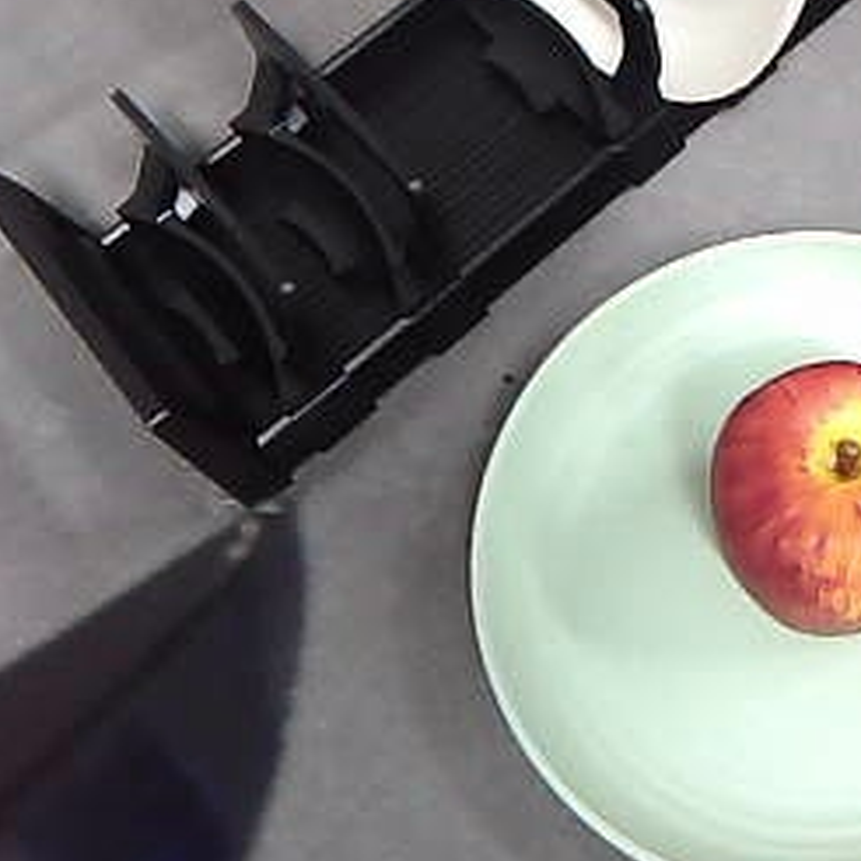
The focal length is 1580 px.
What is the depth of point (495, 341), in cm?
53.8
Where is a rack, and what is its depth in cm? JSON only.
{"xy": [271, 274], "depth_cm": 54.1}
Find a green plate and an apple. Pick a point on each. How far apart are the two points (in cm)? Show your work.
Green plate: pixel (768, 764), depth ~ 45.5 cm
Apple: pixel (838, 484), depth ~ 42.4 cm
Difference in the image plane ~ 8.7 cm
Depth difference = 45.5 - 42.4 = 3.1 cm
Straight-line distance = sqrt(difference in the image plane**2 + depth difference**2) = sqrt(8.7**2 + 3.1**2) = 9.2 cm
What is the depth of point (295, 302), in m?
0.533
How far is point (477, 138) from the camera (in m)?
0.569
